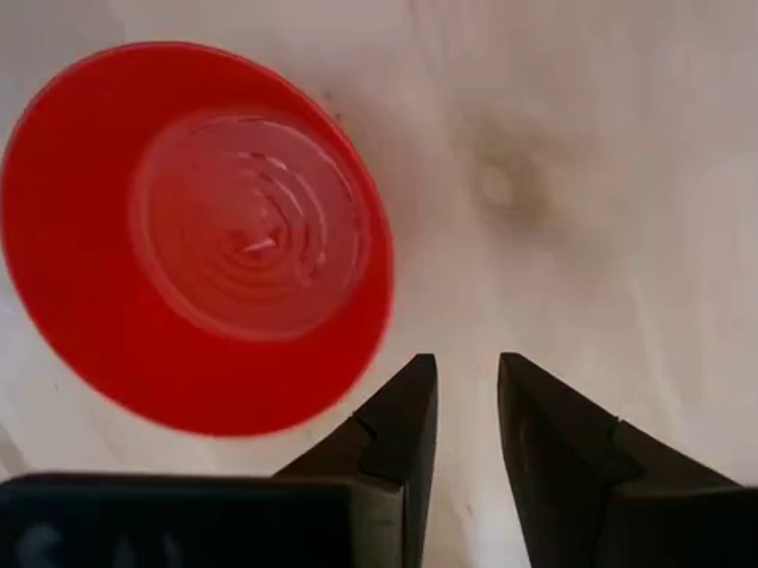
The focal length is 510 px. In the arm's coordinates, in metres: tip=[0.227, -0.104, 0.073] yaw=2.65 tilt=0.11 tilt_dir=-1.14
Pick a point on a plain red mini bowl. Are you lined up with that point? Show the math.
Plain red mini bowl: pixel (193, 227)
Where the gripper would land: (455, 281)
Error right in the image: about -0.095 m
Error up in the image: about 0.019 m
Image right, in the arm's axes = (cos(yaw), sin(yaw)) = (cos(2.65), sin(2.65)) = (-0.882, 0.472)
Image up, in the arm's axes = (-sin(yaw), cos(yaw)) = (-0.472, -0.882)
Move = error right * image right + error up * image up = -0.095 * (-0.882, 0.472) + 0.019 * (-0.472, -0.882) = (0.075, -0.062) m
Target = tip + move = (0.227, -0.104) + (0.075, -0.062) = (0.302, -0.166) m
Length of the move = sqrt(0.075^2 + (-0.062)^2) = 0.097 m
Lined up (within 0.02 m)? 0.097 >= 0.02, so no
